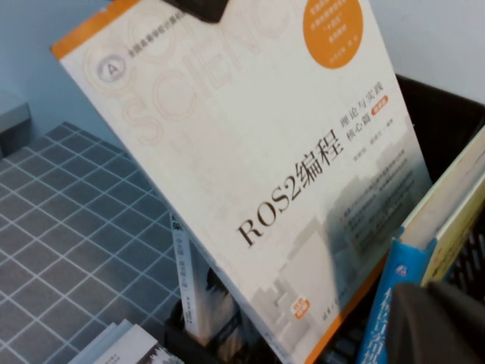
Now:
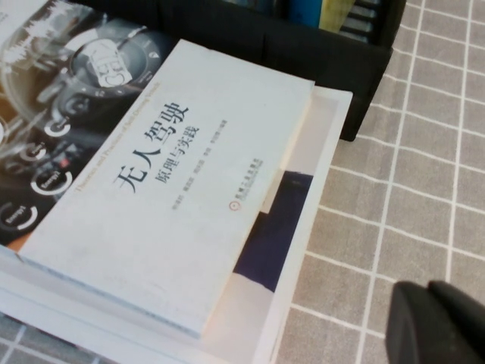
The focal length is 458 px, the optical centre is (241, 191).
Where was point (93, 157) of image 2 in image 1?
out of view
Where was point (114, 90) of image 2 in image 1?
out of view
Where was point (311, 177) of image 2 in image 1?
out of view
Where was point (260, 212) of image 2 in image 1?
out of view
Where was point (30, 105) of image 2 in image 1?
out of view
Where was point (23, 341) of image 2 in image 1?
out of view
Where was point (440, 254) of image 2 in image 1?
out of view
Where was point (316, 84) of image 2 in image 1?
out of view
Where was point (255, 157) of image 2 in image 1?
out of view
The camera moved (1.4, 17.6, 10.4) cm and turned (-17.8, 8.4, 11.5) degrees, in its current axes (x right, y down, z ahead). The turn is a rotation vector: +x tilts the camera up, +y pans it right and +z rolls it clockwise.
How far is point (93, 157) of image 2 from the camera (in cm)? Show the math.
In image 1: out of view, so can't triangulate
Estimated depth ≈ 27.9 cm
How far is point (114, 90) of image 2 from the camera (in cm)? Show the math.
In image 1: out of view, so can't triangulate
Estimated depth ≈ 31.0 cm
